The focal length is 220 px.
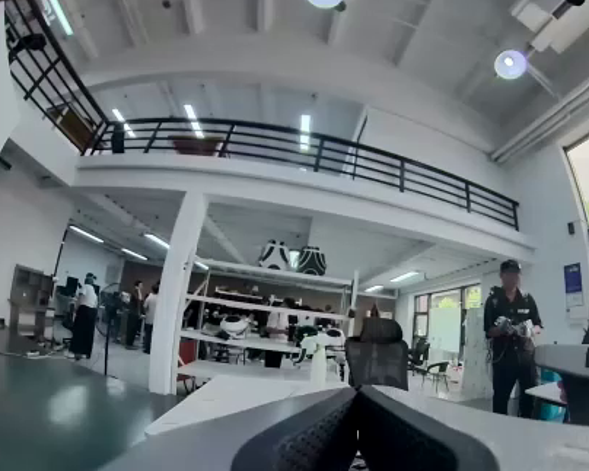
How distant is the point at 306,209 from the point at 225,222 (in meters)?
2.093

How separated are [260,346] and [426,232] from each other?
2.418 meters

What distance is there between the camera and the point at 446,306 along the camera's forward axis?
13.756 feet

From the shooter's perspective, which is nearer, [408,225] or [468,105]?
[408,225]

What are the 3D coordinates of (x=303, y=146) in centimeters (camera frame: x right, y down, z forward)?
(10.3, -132.7, 329.4)

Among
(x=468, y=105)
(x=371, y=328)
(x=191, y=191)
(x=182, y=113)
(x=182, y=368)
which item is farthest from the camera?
(x=182, y=113)

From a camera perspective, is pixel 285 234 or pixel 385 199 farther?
pixel 285 234

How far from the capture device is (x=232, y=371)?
243.2 centimetres

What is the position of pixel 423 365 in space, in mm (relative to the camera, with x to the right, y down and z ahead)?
(2954, 3083, 4015)

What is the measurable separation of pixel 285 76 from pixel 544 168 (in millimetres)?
4903

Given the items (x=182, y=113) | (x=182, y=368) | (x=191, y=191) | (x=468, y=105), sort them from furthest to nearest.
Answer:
(x=182, y=113) > (x=468, y=105) > (x=191, y=191) > (x=182, y=368)

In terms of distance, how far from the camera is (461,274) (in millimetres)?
3889

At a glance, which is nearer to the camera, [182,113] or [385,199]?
[385,199]

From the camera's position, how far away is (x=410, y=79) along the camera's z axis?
3664 mm

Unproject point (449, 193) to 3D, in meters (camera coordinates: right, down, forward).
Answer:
(2.352, -0.759, 2.891)

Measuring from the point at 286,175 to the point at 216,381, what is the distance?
2.238 meters

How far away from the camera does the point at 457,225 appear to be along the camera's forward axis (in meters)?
2.508

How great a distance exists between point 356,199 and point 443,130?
261.0cm

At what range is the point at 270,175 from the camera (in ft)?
8.771

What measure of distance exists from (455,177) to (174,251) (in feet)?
13.505

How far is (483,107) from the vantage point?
10.746 ft

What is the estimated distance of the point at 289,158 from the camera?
3294 mm

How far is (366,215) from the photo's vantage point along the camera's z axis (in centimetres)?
257.1
